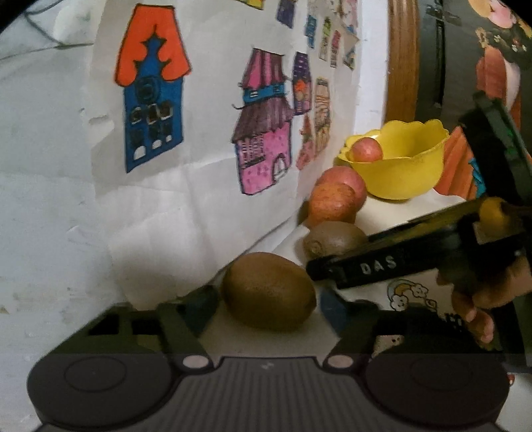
(1) Is there more horizontal room between the bowl at (411, 167) and the right edge of the photo than between it and the left edge?
Solution: No
(2) Suppose the right arm holds the bowl at (411, 167) and the left arm holds the round brownish fruit at (268, 293), each across its width. Which arm has its fingers farther apart, left arm or right arm?
Solution: Right arm
(3) If a lidar swept both from the same distance, which of the round brownish fruit at (268, 293) or the bowl at (411, 167) would it hit with fewer beams?
Solution: The round brownish fruit
(4) Suppose a toy car drives from the bowl at (411, 167) straight to the photo's left side. Does it have to cross the middle of the photo?
Solution: Yes
